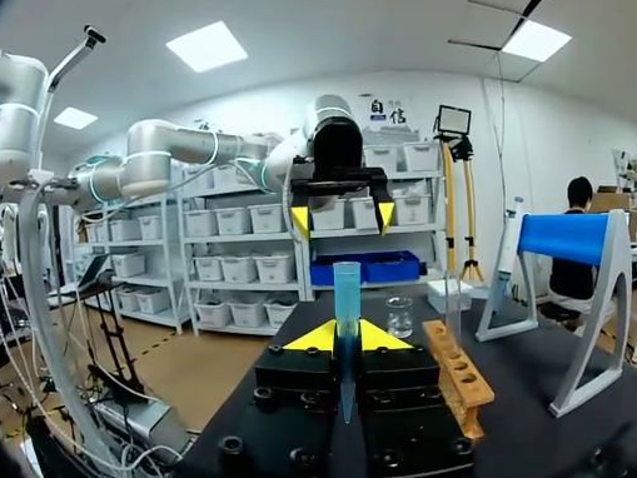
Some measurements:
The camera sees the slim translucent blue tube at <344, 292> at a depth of 4.2 inches.
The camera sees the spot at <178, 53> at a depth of 65.4 inches.
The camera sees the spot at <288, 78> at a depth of 98.8 inches.
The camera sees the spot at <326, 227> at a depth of 82.5 inches.
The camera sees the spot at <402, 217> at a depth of 77.0 inches.
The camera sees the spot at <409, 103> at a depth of 92.8 inches.
